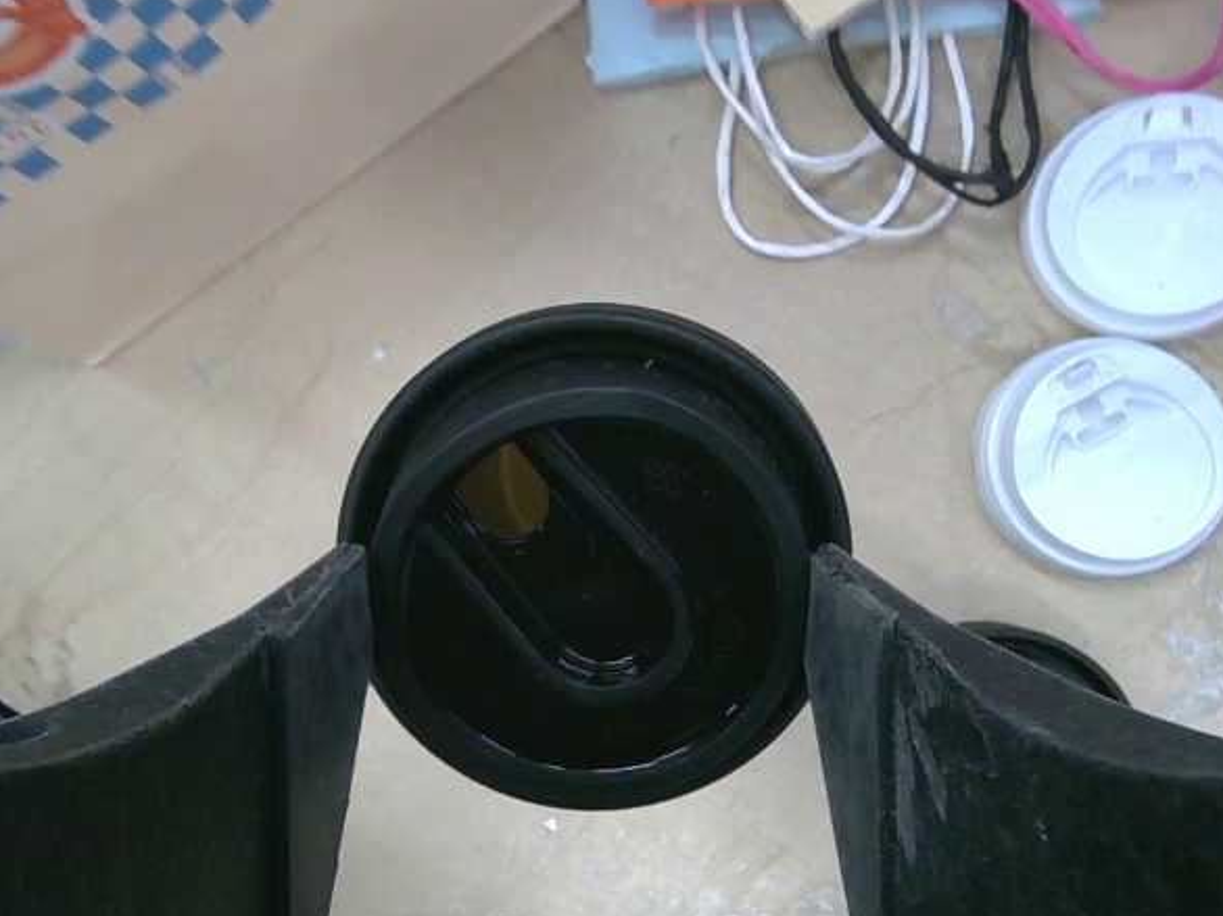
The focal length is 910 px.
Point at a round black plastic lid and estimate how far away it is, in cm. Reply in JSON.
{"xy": [597, 503], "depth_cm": 15.0}
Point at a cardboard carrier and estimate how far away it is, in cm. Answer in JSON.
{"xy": [26, 132], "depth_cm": 29.5}
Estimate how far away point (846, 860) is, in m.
0.122
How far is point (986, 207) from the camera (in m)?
0.363
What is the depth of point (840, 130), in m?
0.375
